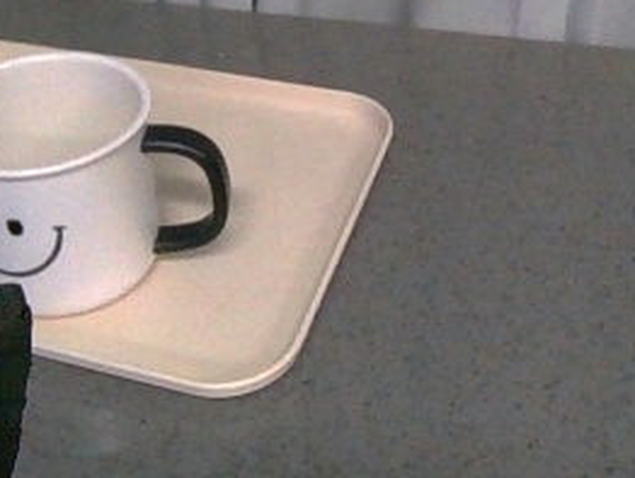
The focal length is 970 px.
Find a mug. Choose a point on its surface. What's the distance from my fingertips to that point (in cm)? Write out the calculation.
Where the fingertips would meet: pixel (428, 318), depth ≈ 10.0 cm
Mug: pixel (42, 139), depth ≈ 46.3 cm
Ahead = object depth − fingertip depth = 46.3 − 10.0 = 36.3 cm
Right of the fingertips ≈ -15.6 cm
Down from the fingertips ≈ -0.4 cm
Straight-line distance = √(ahead² + right² + down²) = √(36.3² + (-15.6)² + (-0.4)²) = 39.5 cm
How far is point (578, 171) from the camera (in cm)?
51.8
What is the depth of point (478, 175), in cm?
51.4
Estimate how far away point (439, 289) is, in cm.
44.0
